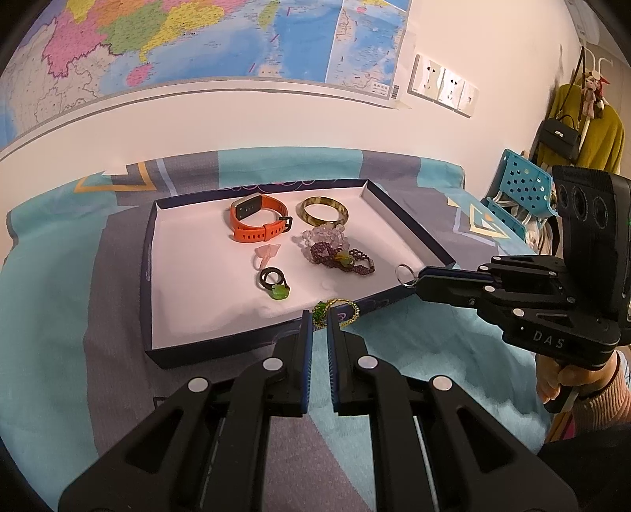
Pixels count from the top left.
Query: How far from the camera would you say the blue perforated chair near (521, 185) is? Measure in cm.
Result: Around 62.4 cm.
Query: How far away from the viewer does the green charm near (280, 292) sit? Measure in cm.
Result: Roughly 20.2 cm.
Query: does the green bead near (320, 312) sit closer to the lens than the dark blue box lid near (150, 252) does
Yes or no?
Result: yes
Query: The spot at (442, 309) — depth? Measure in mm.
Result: 228 mm from the camera.
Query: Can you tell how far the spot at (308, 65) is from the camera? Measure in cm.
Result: The camera is 28.2 cm from the spot at (308, 65).
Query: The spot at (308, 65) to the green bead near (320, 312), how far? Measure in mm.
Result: Around 350 mm, point to point.
